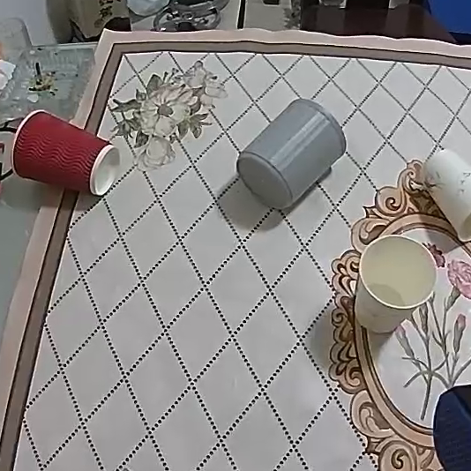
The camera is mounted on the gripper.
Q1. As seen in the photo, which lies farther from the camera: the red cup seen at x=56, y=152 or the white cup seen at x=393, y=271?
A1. the red cup

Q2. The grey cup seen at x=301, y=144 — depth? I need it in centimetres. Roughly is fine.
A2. about 56 cm

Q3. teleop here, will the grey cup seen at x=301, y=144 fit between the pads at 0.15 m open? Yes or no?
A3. yes

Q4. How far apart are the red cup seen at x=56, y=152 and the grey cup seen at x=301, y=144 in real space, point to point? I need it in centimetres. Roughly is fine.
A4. about 27 cm

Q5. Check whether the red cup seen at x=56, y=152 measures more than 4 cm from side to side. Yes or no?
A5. yes

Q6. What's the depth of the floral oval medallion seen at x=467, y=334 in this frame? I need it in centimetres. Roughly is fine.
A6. about 51 cm

